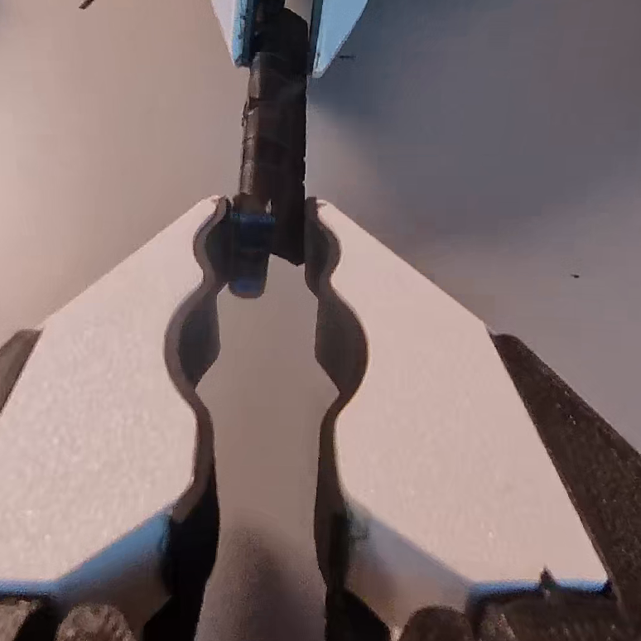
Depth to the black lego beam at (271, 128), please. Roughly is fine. Roughly 0.15 meters from the viewpoint.
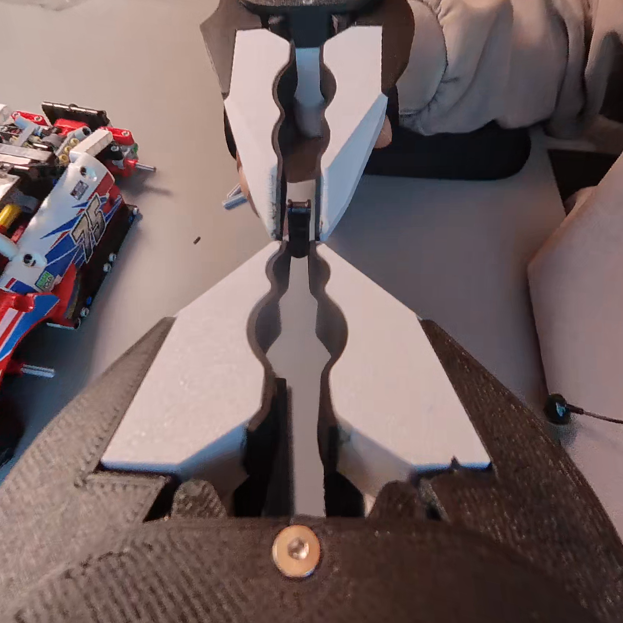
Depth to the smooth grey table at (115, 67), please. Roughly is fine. Roughly 0.34 meters from the viewpoint.
